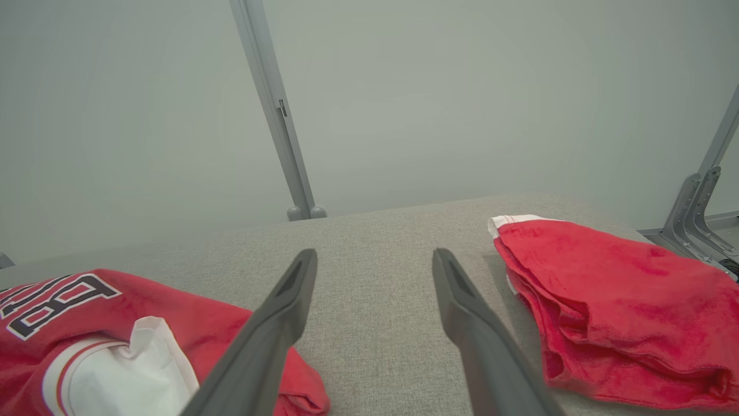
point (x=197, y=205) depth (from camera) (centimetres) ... 76.7
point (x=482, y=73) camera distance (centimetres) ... 57.4
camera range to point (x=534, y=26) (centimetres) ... 52.6
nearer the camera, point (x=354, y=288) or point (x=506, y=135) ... point (x=354, y=288)
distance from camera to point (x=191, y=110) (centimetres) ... 63.5
